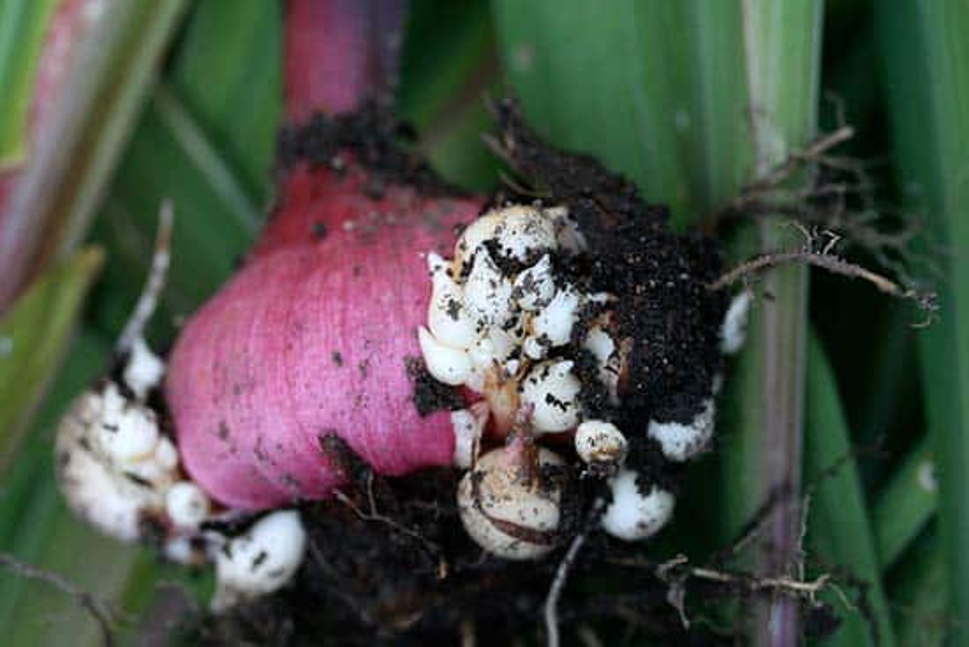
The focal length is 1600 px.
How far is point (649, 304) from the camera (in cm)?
17.6
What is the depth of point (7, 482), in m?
0.22
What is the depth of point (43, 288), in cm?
22.4
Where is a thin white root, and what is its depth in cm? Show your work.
Pixel: (150, 284)
Edge pixels: (127, 351), (170, 200)
Size in the image = sqrt((170 - 127)^2 + (351 - 200)^2) = 157 px
Physical size ≈ 2.1 cm
Distance from the camera = focal length * physical size / size in the image = 1600 * 2.1 / 157 = 21.4 cm
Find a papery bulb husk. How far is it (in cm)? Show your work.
Pixel: (314, 344)
Edge pixels: (233, 506), (399, 185)
Size in the image = sqrt((399 - 233)^2 + (506 - 185)^2) = 361 px
Physical size ≈ 4.3 cm
Distance from the camera = focal length * physical size / size in the image = 1600 * 4.3 / 361 = 19.1 cm
